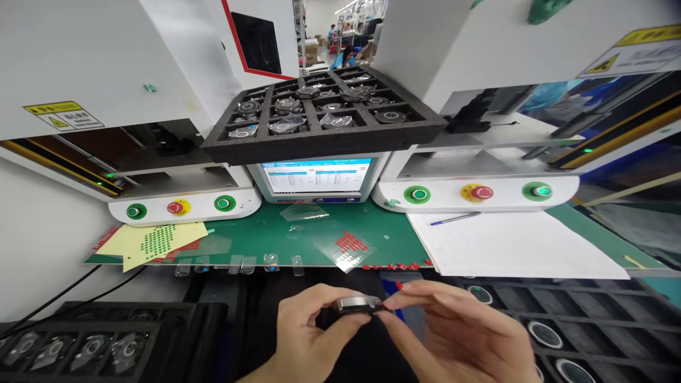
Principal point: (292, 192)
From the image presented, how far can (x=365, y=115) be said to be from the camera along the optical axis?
0.237 metres

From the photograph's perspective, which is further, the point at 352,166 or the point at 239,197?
the point at 239,197

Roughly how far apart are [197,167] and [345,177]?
0.437m

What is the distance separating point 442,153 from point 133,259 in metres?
0.855

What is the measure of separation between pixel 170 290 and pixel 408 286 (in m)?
0.989

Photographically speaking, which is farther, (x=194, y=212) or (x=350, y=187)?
(x=194, y=212)

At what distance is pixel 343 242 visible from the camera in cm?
39.9

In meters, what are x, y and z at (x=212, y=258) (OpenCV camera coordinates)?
(-0.191, 0.210, 0.405)

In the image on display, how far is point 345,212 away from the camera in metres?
0.459

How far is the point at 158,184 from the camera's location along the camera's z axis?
51.0 centimetres

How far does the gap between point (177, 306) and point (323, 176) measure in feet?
1.572

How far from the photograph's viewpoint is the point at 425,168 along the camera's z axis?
43.3 centimetres

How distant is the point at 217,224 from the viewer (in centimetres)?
47.9

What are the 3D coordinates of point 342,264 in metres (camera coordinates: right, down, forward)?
(0.105, 0.204, 0.361)

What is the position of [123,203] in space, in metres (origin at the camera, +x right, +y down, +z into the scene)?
(-0.470, 0.043, 0.471)

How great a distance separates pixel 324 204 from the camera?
1.529 ft

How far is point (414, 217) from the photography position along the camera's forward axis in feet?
1.401

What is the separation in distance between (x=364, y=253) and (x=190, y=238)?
435 millimetres

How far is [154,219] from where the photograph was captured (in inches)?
18.71

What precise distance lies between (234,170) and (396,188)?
1.283 feet

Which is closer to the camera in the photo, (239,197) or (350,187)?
(350,187)

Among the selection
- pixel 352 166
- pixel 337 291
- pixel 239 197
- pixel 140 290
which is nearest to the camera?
pixel 337 291

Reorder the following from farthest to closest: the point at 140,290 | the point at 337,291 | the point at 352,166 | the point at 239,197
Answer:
the point at 140,290 → the point at 239,197 → the point at 352,166 → the point at 337,291
